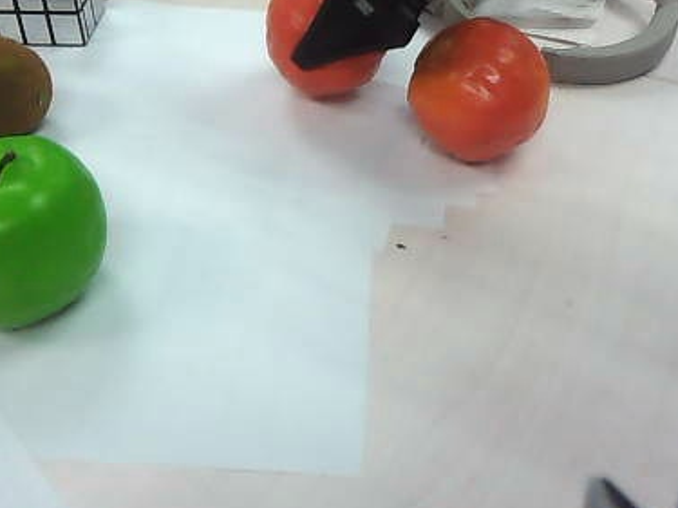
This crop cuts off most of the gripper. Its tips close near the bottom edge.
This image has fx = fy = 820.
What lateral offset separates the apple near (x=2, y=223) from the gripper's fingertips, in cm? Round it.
left by 13 cm

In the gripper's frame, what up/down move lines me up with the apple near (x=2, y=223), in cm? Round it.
down by 10 cm

